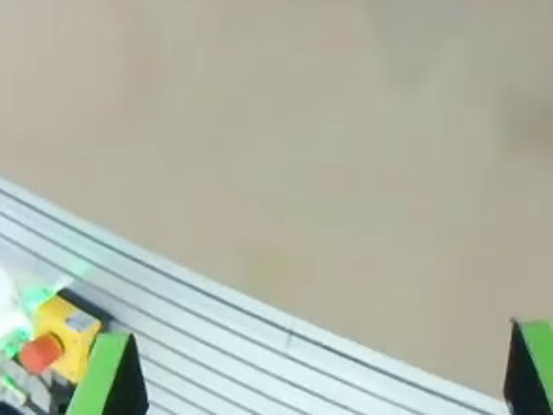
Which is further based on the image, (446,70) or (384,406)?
(384,406)

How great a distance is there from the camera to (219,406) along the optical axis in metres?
0.764

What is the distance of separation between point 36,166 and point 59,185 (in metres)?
0.030

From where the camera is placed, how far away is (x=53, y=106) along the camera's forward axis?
0.553 meters

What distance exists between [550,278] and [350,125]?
16.6cm

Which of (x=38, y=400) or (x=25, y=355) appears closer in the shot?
(x=25, y=355)

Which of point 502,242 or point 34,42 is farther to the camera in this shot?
point 34,42

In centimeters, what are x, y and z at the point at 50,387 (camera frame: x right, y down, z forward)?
(-29.4, 23.7, 84.2)

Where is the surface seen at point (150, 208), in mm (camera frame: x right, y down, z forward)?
(-100, 2, 538)

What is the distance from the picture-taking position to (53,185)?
0.578m

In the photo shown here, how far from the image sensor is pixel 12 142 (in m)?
0.587

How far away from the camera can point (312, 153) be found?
466 mm

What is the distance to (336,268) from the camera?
1.588ft

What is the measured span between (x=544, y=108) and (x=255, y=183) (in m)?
0.208

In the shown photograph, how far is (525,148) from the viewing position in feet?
1.321

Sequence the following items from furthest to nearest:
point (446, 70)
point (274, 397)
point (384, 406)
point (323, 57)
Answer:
point (274, 397)
point (384, 406)
point (323, 57)
point (446, 70)

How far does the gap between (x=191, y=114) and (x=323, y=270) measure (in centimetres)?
14.8

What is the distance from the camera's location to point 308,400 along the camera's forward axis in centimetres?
70.6

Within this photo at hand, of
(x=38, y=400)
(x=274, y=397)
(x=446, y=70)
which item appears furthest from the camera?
(x=38, y=400)

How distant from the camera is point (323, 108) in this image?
0.452 metres

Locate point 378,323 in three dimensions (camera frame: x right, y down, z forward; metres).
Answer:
(0.072, 0.084, 0.484)

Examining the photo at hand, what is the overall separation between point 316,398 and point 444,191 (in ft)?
1.141

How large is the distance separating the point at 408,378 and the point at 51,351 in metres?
0.390
